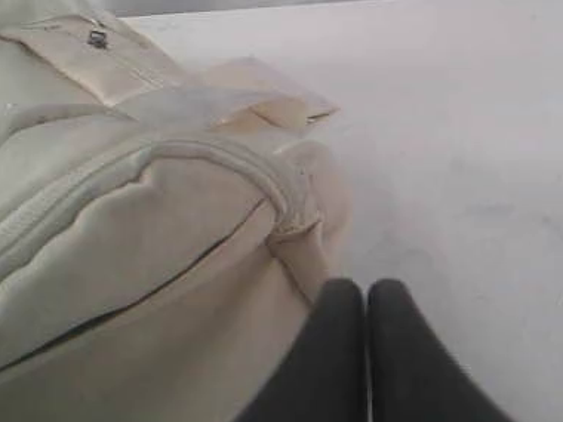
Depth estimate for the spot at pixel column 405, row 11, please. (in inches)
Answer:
Around 26.7 in
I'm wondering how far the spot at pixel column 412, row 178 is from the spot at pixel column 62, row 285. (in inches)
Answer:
Around 11.3 in
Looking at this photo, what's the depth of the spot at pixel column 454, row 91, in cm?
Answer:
Around 54.3 cm
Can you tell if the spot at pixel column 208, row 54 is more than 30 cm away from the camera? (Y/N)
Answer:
Y
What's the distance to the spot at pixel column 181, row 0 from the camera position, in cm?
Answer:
Around 79.9 cm
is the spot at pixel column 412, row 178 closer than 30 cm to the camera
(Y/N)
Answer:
N
